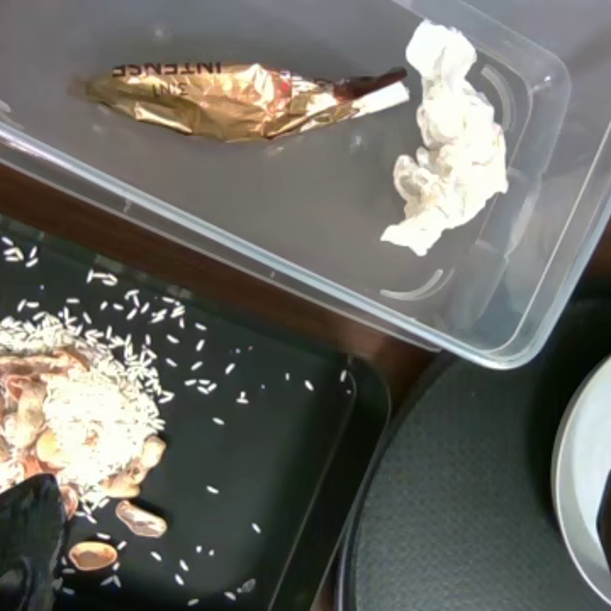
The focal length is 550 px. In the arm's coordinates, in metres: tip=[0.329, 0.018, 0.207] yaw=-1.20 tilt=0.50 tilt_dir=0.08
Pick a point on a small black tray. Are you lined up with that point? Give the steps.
Small black tray: pixel (280, 460)
Spot straight below the gripper: (275, 372)
Gap right in the picture ≈ 0.004 m
Gap up in the picture ≈ -0.050 m
Picture right, in the arm's axes = (cos(yaw), sin(yaw)) = (cos(-1.20), sin(-1.20)) = (0.362, -0.932)
Picture up, in the arm's axes = (-sin(yaw), cos(yaw)) = (0.932, 0.362)
Move = gap right × picture right + gap up × picture up = 0.004 × (0.362, -0.932) + (-0.050) × (0.932, 0.362) = (-0.045, -0.022) m
Target = tip + move = (0.329, 0.018) + (-0.045, -0.022) = (0.284, -0.004) m
Distance to move = √((-0.045)² + (-0.022)²) = 0.050 m
Lined up (within 0.02 m)? 0.050 ≥ 0.02, so no
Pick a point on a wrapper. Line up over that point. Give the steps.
Wrapper: pixel (231, 102)
Spot straight below the gripper: (275, 372)
Gap right in the picture ≈ -0.025 m
Gap up in the picture ≈ 0.140 m
Picture right, in the arm's axes = (cos(yaw), sin(yaw)) = (cos(-1.20), sin(-1.20)) = (0.362, -0.932)
Picture up, in the arm's axes = (-sin(yaw), cos(yaw)) = (0.932, 0.362)
Move = gap right × picture right + gap up × picture up = -0.025 × (0.362, -0.932) + 0.140 × (0.932, 0.362) = (0.121, 0.074) m
Target = tip + move = (0.329, 0.018) + (0.121, 0.074) = (0.450, 0.092) m
Distance to move = √(0.121² + 0.074²) = 0.142 m
Already lined up (within 0.02 m)? 0.142 ≥ 0.02, so no
